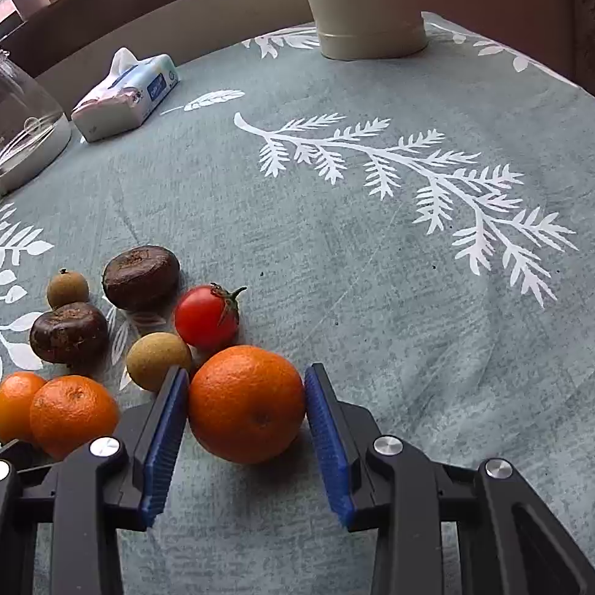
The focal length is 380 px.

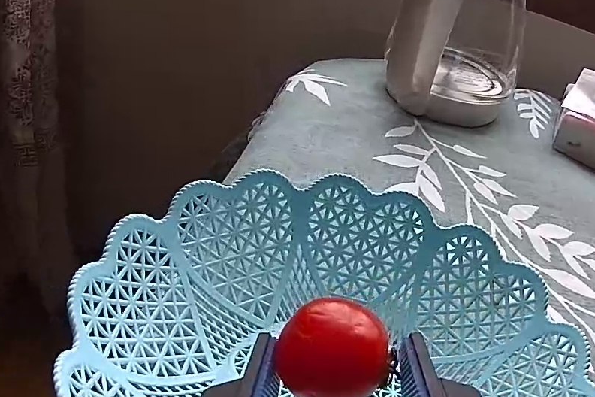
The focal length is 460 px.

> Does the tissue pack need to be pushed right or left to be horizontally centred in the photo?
left
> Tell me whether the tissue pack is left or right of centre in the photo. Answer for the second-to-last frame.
left
